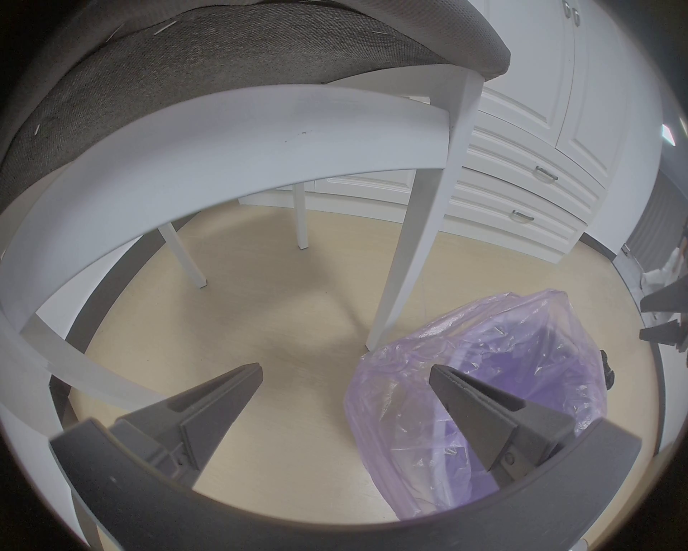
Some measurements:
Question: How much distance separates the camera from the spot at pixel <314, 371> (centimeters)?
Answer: It's about 33.5 cm away.

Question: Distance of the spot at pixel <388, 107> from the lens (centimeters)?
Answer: That's 6.5 cm.

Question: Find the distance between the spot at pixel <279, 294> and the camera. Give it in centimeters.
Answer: I'd estimate 45.5 cm.

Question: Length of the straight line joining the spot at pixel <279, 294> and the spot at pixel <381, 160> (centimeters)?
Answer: Estimated: 42.8 cm.

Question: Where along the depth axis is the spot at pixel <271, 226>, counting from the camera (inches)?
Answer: The depth is 25.7 in.

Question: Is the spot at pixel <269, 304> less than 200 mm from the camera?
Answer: No

